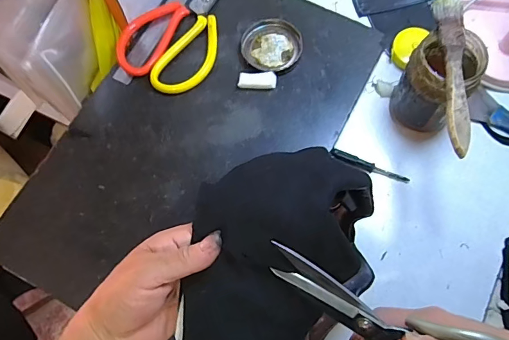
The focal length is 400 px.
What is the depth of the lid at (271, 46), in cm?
43.1
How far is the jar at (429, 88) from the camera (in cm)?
38.8
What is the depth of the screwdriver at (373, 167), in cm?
41.3
